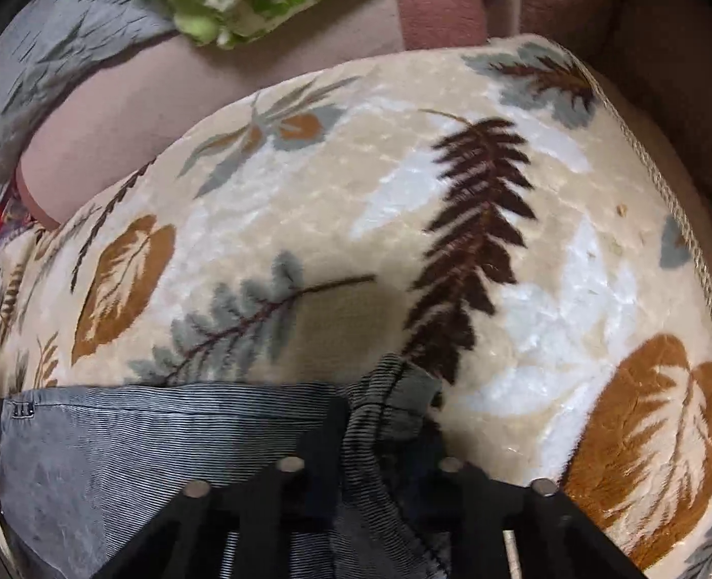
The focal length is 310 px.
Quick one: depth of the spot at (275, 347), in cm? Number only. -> 13.9
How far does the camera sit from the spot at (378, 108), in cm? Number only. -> 19.6
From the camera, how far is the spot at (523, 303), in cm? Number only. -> 12.1
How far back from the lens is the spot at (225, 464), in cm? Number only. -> 11.5
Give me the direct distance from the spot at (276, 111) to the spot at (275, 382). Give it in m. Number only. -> 0.225
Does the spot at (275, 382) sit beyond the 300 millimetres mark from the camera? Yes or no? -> no
